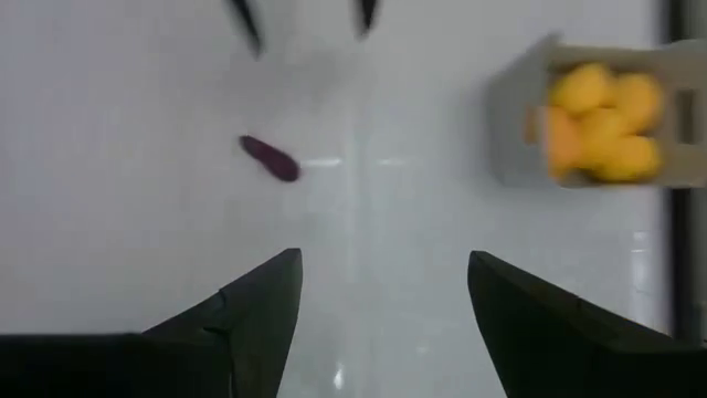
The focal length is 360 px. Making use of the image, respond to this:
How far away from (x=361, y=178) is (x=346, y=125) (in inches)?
2.09

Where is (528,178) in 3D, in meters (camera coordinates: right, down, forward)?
(0.158, -0.020, 0.329)

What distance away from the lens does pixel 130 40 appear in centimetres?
30.2

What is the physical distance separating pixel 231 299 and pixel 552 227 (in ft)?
1.33

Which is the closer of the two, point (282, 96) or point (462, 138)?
point (282, 96)

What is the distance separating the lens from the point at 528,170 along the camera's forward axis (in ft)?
1.06

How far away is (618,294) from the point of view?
415 mm

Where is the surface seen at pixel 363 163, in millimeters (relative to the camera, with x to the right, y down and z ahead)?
(7, -36, 348)

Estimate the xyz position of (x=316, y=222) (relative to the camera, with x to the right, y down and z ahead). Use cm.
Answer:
(-3.8, 2.1, 33.6)

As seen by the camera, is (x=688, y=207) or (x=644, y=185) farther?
(x=688, y=207)

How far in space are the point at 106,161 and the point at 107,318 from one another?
0.427 ft

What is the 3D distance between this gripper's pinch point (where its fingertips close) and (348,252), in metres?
0.24

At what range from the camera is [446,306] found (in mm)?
365

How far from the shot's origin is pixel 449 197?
0.37 meters

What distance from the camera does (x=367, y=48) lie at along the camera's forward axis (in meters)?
0.35

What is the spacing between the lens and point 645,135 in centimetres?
39.0

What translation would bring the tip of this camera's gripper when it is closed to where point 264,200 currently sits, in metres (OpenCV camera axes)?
(-0.094, -0.018, 0.216)

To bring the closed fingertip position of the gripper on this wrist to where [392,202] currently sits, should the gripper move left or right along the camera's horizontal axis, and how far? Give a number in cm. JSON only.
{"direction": "right", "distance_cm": 2.5}

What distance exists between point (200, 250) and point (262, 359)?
0.27 m

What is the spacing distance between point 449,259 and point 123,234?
300 millimetres

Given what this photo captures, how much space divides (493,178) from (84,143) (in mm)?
381

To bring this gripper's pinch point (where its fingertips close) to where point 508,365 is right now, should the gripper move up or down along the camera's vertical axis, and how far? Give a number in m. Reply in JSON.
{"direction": "down", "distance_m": 0.021}

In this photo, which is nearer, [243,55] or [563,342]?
[563,342]

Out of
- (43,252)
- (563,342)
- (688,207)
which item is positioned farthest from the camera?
(688,207)

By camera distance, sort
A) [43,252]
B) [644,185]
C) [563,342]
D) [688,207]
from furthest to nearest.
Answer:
1. [688,207]
2. [644,185]
3. [43,252]
4. [563,342]

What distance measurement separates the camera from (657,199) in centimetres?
43.1

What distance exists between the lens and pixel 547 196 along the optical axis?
395mm
